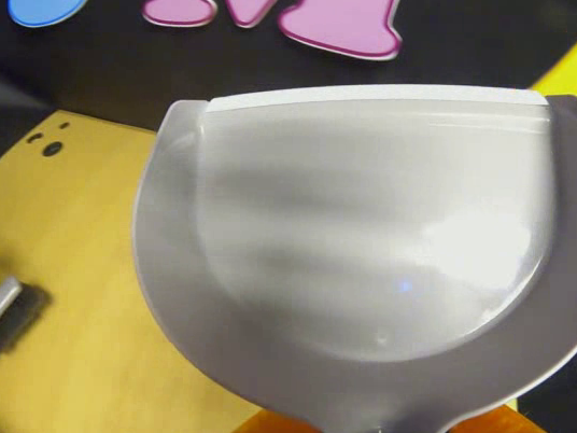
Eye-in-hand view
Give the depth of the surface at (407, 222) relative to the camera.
14.0 cm

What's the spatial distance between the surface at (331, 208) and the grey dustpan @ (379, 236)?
2.5 cm

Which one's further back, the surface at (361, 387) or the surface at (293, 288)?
The surface at (293, 288)

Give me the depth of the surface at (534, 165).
12.6 cm

